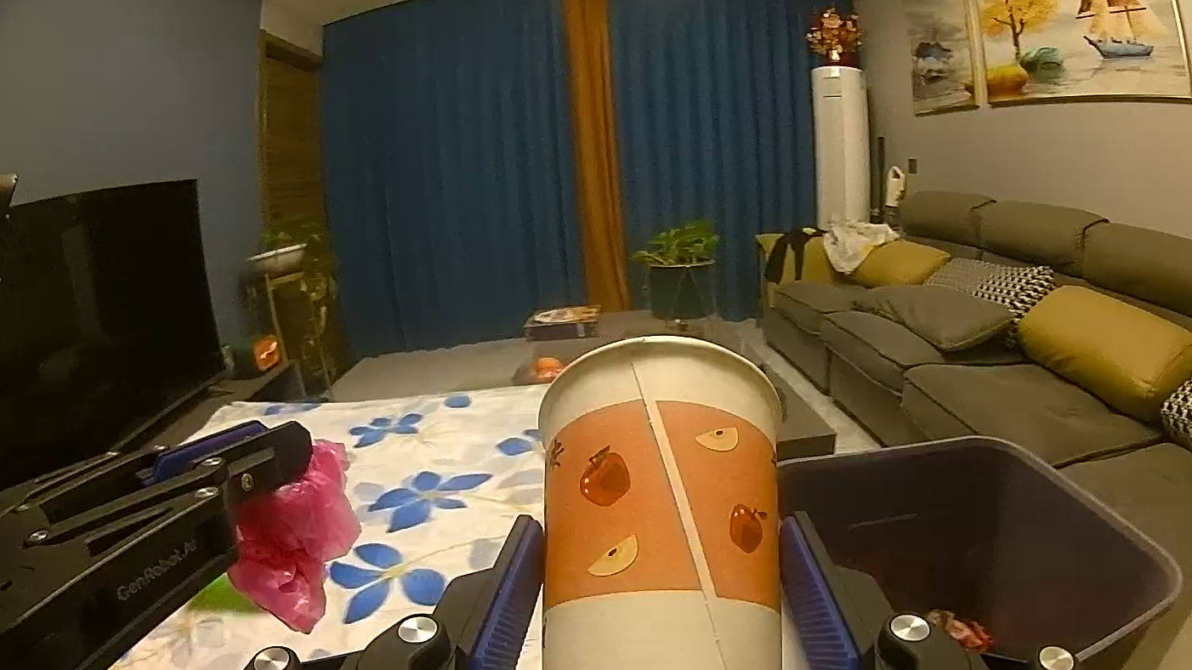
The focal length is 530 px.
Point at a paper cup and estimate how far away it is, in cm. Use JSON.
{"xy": [661, 602], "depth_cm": 9.2}
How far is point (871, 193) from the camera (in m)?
3.068
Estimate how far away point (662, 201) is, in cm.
319.2
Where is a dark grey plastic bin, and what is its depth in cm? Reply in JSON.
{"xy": [968, 525], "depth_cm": 38.2}
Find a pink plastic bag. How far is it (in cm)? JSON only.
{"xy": [303, 525], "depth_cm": 14.2}
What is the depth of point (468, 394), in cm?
67.8
